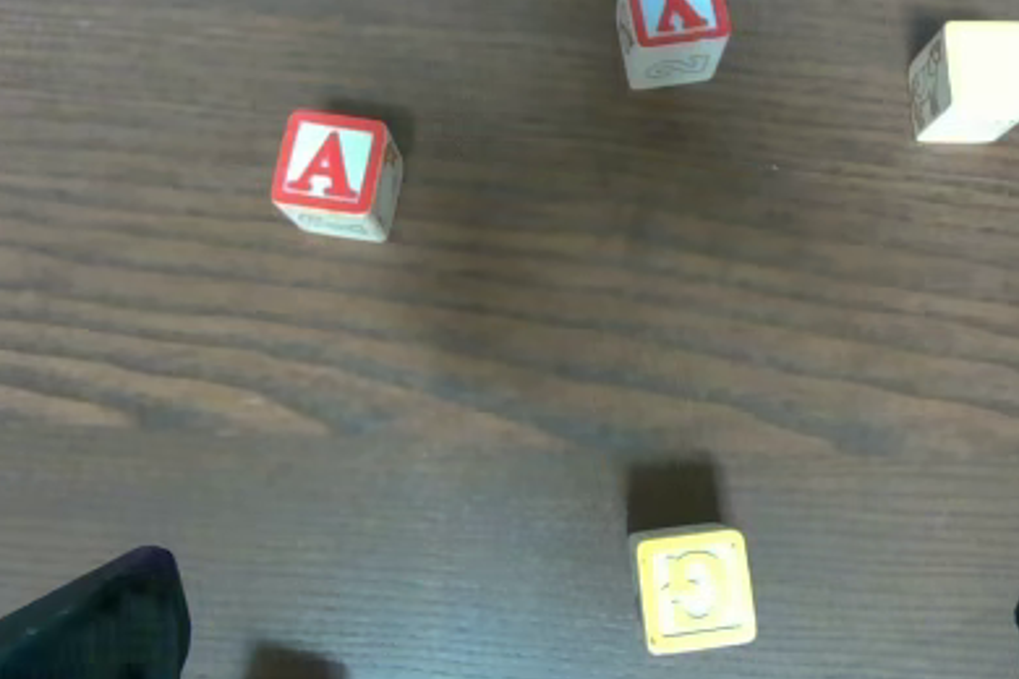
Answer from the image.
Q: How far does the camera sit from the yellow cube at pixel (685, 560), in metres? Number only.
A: 0.23
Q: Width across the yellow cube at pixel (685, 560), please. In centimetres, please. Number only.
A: 3
